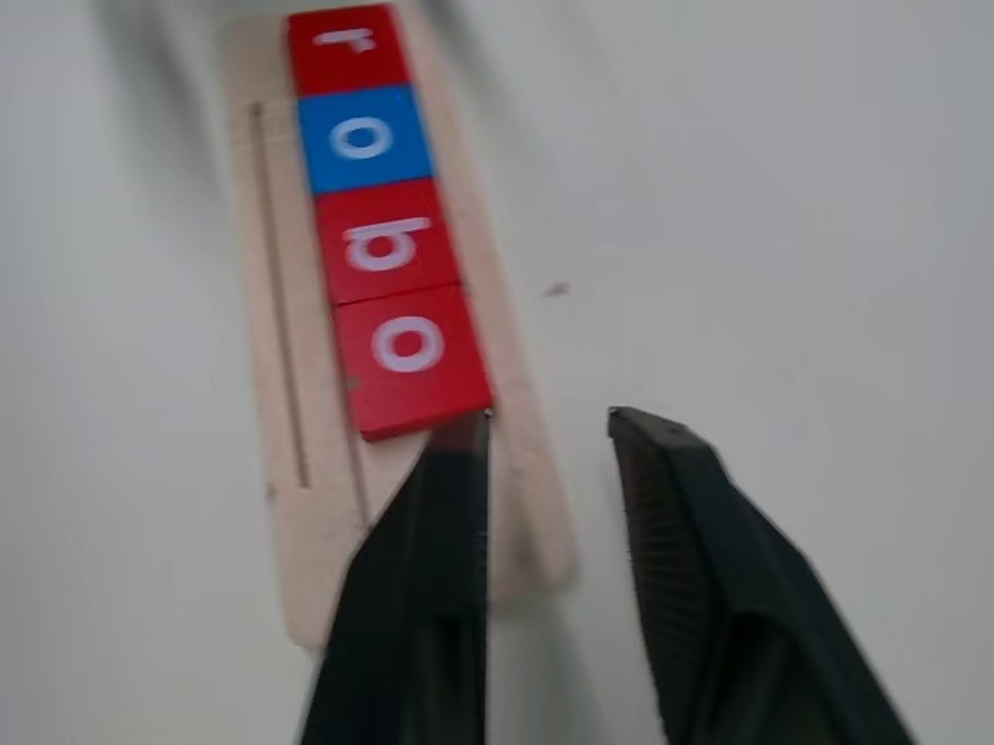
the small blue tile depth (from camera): 15.6 centimetres
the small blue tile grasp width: 3.0 centimetres
